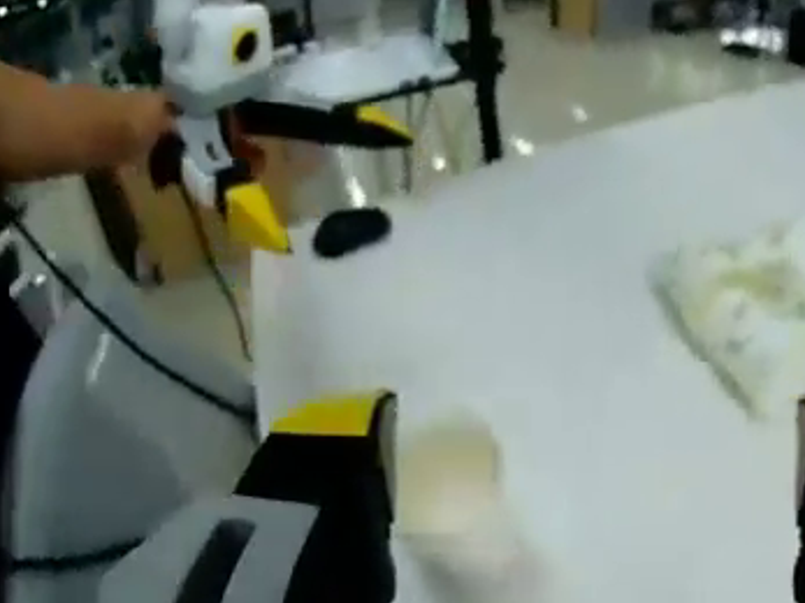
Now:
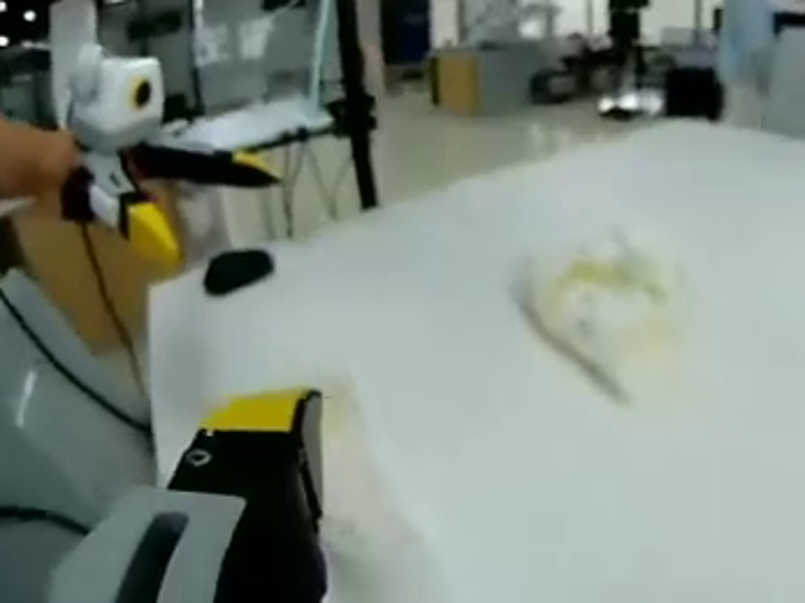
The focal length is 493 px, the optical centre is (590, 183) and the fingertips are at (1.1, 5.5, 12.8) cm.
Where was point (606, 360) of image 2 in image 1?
[750, 379]
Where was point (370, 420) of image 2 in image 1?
[489, 417]
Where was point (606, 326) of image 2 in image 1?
[756, 344]
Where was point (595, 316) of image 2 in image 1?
[745, 332]
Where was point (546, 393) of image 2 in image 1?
[683, 404]
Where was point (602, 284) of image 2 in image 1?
[752, 294]
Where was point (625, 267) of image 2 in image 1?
[777, 279]
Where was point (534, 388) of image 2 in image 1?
[668, 391]
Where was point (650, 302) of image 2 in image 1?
[800, 319]
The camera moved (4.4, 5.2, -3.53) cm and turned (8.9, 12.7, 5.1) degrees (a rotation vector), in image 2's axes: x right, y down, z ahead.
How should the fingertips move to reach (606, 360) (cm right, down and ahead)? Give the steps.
Match in image 1: (750, 379)
Lens distortion: too large to triangulate
Depth ≈ 34.3 cm
Right of the camera ≈ 1.2 cm
Down from the camera ≈ 12.9 cm
Offset = (right, down, depth) - fingertips = (1.2, 12.9, 34.3) - (1.1, 5.5, 12.8) = (0.1, 7.4, 21.5) cm
Between the fingers? no
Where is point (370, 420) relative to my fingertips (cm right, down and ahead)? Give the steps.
Match in image 1: (489, 417)
Lens distortion: too large to triangulate
Depth ≈ 29.8 cm
Right of the camera ≈ -15.8 cm
Down from the camera ≈ 17.0 cm
Offset = (right, down, depth) - fingertips = (-15.8, 17.0, 29.8) - (1.1, 5.5, 12.8) = (-16.9, 11.5, 17.0) cm
Between the fingers? no
